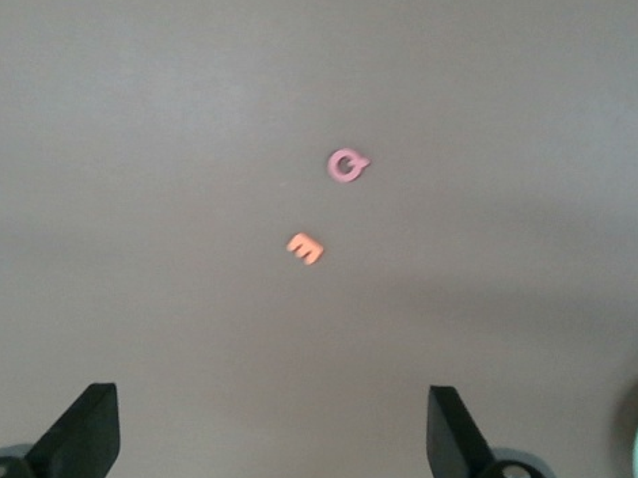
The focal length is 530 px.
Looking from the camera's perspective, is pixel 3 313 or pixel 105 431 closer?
pixel 105 431

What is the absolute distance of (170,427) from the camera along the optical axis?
24.09 inches

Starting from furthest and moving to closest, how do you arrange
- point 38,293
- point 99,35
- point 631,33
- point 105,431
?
point 38,293 → point 99,35 → point 631,33 → point 105,431

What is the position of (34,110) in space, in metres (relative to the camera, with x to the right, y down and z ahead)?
(-0.313, -0.141, 0.562)

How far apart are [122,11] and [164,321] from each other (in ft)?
1.106

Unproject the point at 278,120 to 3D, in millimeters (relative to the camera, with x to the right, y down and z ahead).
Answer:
(-42, -123, 540)

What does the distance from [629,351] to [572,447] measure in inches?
4.71

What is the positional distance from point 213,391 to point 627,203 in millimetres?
479

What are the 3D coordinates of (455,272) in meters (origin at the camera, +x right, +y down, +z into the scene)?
(0.141, 0.034, 0.551)

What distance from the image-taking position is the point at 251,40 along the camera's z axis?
529mm

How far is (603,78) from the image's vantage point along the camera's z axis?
1.660 ft

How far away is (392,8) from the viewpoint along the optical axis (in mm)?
512

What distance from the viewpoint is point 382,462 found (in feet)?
1.952

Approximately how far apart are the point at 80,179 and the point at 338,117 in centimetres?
29.2

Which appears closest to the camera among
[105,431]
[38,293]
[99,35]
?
[105,431]

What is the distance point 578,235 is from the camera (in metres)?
0.534

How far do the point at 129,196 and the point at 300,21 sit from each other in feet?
0.855

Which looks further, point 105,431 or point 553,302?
point 553,302

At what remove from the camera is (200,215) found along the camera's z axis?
565 mm

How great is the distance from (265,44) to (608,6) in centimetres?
33.3

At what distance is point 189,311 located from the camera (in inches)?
23.04

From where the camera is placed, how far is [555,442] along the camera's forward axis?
22.56 inches

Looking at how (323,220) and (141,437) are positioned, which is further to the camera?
(141,437)
